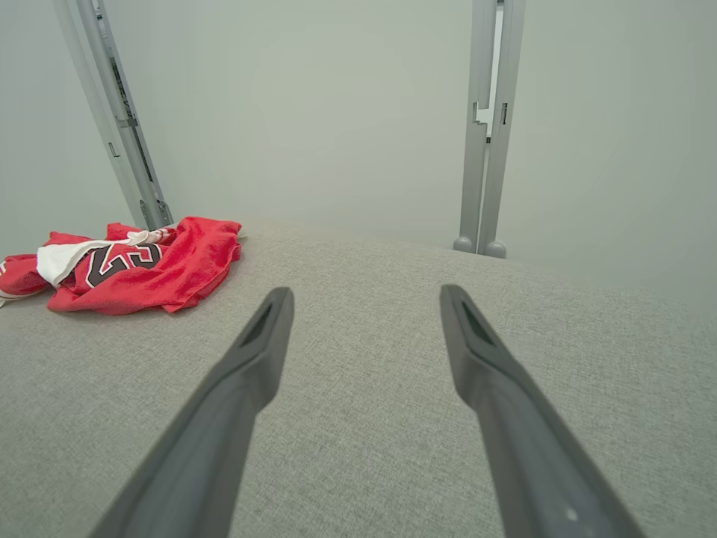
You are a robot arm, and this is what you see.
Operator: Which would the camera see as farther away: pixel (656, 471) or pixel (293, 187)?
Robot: I think pixel (293, 187).
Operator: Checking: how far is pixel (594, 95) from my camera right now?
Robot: That's 576 millimetres.
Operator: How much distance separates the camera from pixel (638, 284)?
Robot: Maybe 666 millimetres.
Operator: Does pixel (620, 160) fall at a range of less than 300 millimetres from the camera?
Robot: nope
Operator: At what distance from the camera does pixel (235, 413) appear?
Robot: It's roughly 70 millimetres from the lens.
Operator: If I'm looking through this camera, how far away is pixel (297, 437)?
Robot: The camera is 236 millimetres from pixel (297, 437).
